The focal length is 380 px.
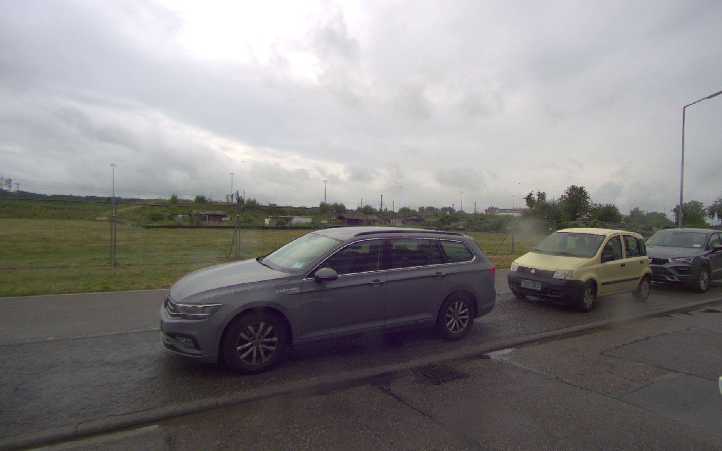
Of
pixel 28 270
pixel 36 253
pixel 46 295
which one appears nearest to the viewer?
pixel 46 295

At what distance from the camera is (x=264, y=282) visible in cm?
415

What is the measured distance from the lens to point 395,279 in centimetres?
482

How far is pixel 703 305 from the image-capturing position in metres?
8.39

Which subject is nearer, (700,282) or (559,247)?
(559,247)

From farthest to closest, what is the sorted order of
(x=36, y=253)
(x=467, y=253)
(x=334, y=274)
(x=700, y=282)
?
(x=36, y=253)
(x=700, y=282)
(x=467, y=253)
(x=334, y=274)

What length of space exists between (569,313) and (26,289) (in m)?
9.92

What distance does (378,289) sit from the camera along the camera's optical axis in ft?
15.5

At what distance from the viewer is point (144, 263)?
10478mm

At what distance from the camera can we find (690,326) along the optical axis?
21.0 feet

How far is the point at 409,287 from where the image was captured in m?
4.91

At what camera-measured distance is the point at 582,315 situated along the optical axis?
6.95 metres

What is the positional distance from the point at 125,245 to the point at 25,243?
3311 millimetres

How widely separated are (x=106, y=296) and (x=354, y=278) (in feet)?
16.2

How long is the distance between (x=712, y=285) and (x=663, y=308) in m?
4.66

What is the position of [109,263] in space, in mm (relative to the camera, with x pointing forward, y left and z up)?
(10694, 6958, -1009)

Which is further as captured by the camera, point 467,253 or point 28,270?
point 28,270

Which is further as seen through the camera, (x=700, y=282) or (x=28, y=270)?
(x=700, y=282)

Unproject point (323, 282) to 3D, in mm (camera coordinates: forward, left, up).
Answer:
(4374, 423, -632)

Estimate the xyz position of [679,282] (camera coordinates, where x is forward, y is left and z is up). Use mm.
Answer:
(9738, -8245, -1405)

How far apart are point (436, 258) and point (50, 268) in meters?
9.47

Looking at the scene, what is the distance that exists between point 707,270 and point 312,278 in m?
11.3

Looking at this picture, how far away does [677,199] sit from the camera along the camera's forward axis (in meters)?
21.5
